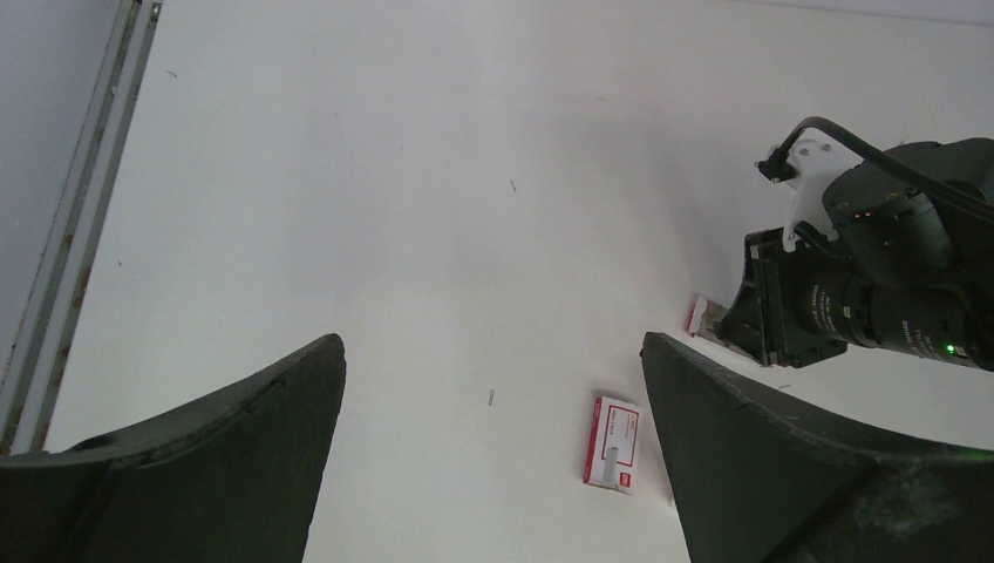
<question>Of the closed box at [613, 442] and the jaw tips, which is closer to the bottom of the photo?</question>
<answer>the closed box at [613, 442]</answer>
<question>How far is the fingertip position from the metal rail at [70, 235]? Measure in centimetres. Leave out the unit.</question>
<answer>45.0</answer>
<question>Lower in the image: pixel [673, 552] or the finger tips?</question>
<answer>pixel [673, 552]</answer>
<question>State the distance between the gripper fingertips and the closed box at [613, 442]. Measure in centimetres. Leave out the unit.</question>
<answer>27.8</answer>
